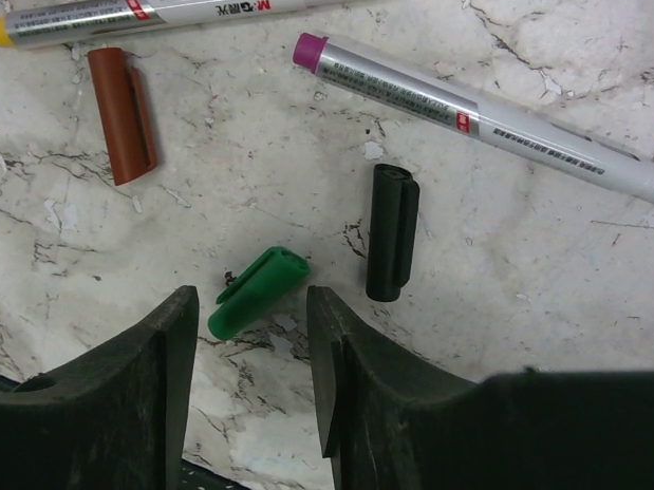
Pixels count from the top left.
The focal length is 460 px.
Camera distance of the pen seen at (341,61)? (in inches) Just the number. 4.8
Operator question: is the pen seen at (341,61) to the gripper's left in this view? nope
Say how far the tool tip is from the green cap seen at (279,270). (in inches) Just the number. 0.5
